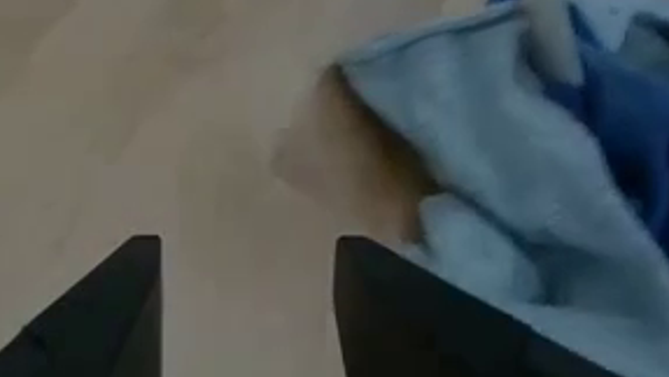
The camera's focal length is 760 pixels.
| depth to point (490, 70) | 26.0 cm. |
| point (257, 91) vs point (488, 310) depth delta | 17.9 cm. |
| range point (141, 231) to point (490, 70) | 12.6 cm. |
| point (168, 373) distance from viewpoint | 19.5 cm. |
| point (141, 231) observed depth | 21.3 cm. |
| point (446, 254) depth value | 23.3 cm. |
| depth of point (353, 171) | 26.8 cm. |
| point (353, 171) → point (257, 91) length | 4.3 cm. |
